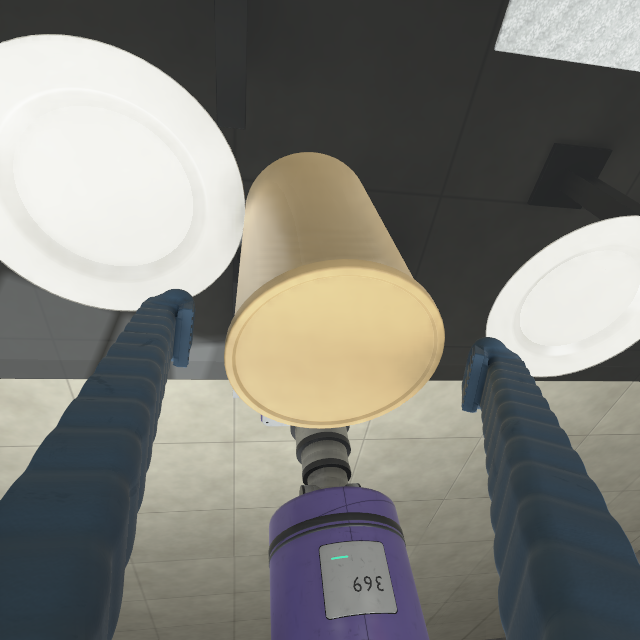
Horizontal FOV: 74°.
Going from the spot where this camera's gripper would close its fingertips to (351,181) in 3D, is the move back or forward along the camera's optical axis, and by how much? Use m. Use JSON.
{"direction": "forward", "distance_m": 0.070}

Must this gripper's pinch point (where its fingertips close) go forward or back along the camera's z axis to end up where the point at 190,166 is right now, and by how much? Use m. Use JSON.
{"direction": "forward", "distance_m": 0.089}

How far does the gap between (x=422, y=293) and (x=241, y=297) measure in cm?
11.5

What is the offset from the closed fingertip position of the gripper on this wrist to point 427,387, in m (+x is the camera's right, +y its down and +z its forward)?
(0.452, 0.270, 1.505)

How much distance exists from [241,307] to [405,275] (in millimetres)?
98

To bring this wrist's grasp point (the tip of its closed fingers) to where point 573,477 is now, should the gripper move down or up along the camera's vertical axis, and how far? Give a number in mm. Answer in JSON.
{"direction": "down", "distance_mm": 26}

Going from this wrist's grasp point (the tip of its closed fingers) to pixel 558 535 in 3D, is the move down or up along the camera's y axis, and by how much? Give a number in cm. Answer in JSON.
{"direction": "down", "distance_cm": 2.9}

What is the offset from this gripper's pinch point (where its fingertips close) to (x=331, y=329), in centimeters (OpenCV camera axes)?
(0.0, -1.2, -4.1)

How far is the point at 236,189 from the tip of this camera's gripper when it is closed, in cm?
19.5

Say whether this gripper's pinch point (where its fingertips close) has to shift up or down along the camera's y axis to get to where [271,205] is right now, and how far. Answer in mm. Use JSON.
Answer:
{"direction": "up", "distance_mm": 108}

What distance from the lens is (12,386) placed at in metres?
1.540

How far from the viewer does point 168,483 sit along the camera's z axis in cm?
204.6

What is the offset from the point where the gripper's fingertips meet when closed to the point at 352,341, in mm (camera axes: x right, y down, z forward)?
(14, -4, -32)

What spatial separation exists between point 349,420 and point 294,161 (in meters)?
0.235

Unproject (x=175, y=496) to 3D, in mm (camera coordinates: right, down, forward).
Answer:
(-725, 886, 2126)

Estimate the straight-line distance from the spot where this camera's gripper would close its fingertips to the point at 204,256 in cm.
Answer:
21.1

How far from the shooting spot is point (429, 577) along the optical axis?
10.660 ft

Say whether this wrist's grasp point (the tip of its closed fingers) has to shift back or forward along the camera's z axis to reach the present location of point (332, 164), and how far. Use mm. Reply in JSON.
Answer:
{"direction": "forward", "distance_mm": 86}

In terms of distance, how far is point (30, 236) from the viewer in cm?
41.5

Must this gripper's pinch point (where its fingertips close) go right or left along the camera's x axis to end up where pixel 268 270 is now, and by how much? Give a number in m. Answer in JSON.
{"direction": "left", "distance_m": 0.039}
